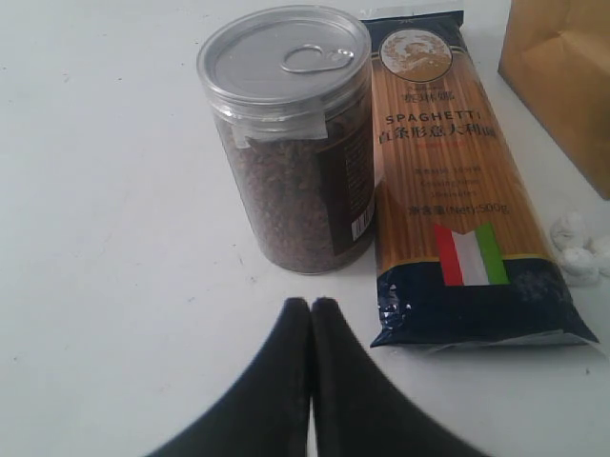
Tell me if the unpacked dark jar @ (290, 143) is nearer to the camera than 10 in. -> yes
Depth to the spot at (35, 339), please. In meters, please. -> 0.258 m
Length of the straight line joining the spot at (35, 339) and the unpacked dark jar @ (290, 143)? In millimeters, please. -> 184 mm
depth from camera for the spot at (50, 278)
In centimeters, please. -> 28.5 cm
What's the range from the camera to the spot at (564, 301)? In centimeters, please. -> 21.2 cm
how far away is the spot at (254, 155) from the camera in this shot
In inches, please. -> 7.8 in
